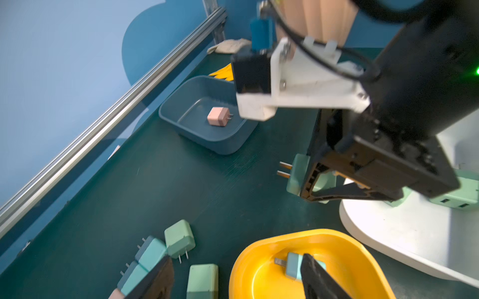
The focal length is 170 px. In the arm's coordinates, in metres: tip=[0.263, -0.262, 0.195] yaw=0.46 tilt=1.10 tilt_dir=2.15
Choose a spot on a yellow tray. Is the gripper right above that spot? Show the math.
Yellow tray: pixel (258, 279)
Going straight down, the gripper lands at: (267, 272)
Gap right in the image ≈ -0.013 m
Gap up in the image ≈ -0.007 m
Image right, in the arm's axes = (cos(yaw), sin(yaw)) = (cos(0.46), sin(0.46)) = (0.896, 0.444)
Image up, in the arm's axes = (-sin(yaw), cos(yaw)) = (-0.444, 0.896)
Move = gap right · image right + gap up · image up = -0.013 · (0.896, 0.444) + (-0.007) · (-0.444, 0.896) = (-0.009, -0.012) m
New position = tip + move = (0.263, -0.262) + (-0.009, -0.012) = (0.254, -0.274) m
Distance to move = √((-0.009)² + (-0.012)²) = 0.015 m
Lined up (within 0.02 m)? 0.015 < 0.02, so yes
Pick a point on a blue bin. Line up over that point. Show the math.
Blue bin: pixel (205, 92)
Going straight down, the gripper lands at: (267, 272)
Gap right in the image ≈ -0.127 m
Gap up in the image ≈ 0.403 m
Image right, in the arm's axes = (cos(yaw), sin(yaw)) = (cos(0.46), sin(0.46)) = (0.896, 0.444)
Image up, in the arm's axes = (-sin(yaw), cos(yaw)) = (-0.444, 0.896)
Move = gap right · image right + gap up · image up = -0.127 · (0.896, 0.444) + 0.403 · (-0.444, 0.896) = (-0.293, 0.305) m
New position = tip + move = (0.263, -0.262) + (-0.293, 0.305) = (-0.030, 0.043) m
Distance to move = √((-0.293)² + 0.305²) = 0.423 m
Lined up already (within 0.02 m)? 0.423 ≥ 0.02, so no
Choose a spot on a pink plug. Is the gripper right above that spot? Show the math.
Pink plug: pixel (218, 116)
Going straight down, the gripper lands at: (267, 272)
Gap right in the image ≈ -0.078 m
Gap up in the image ≈ 0.289 m
Image right, in the arm's axes = (cos(yaw), sin(yaw)) = (cos(0.46), sin(0.46)) = (0.896, 0.444)
Image up, in the arm's axes = (-sin(yaw), cos(yaw)) = (-0.444, 0.896)
Move = gap right · image right + gap up · image up = -0.078 · (0.896, 0.444) + 0.289 · (-0.444, 0.896) = (-0.198, 0.224) m
New position = tip + move = (0.263, -0.262) + (-0.198, 0.224) = (0.065, -0.038) m
Distance to move = √((-0.198)² + 0.224²) = 0.299 m
Lined up (within 0.02 m)? 0.299 ≥ 0.02, so no
